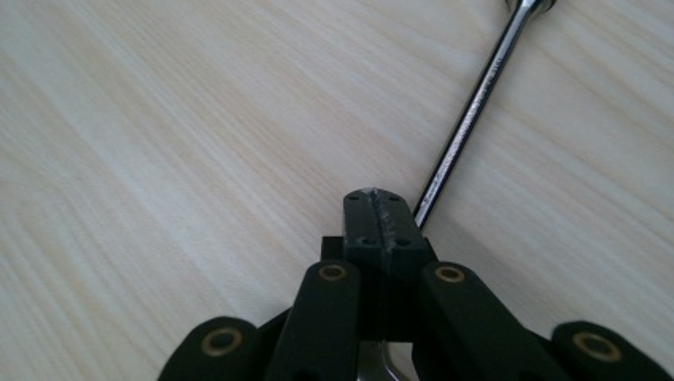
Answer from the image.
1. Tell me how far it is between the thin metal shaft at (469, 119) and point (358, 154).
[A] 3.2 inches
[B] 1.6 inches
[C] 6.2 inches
[B]
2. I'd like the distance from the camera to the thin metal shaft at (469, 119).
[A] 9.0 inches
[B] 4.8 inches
[B]
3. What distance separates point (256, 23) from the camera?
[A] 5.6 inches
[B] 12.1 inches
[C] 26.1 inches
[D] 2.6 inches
[A]
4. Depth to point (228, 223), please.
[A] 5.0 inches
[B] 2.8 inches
[A]
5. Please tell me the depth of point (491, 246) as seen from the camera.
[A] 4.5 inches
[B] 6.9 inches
[A]
